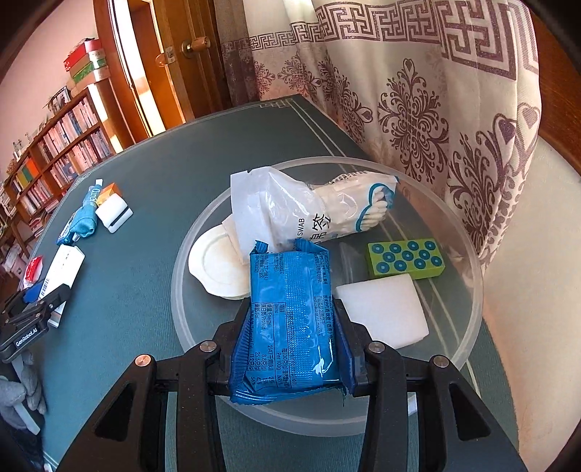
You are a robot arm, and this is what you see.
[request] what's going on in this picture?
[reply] a black gripper is holding a shiny blue packet over a clear bowl of small items on a dark table, with a patterned curtain and a bookshelf behind.
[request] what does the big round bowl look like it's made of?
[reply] clear plastic or glass
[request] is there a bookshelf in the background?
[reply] yes, on the left
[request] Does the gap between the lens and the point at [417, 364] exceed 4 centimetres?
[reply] Yep.
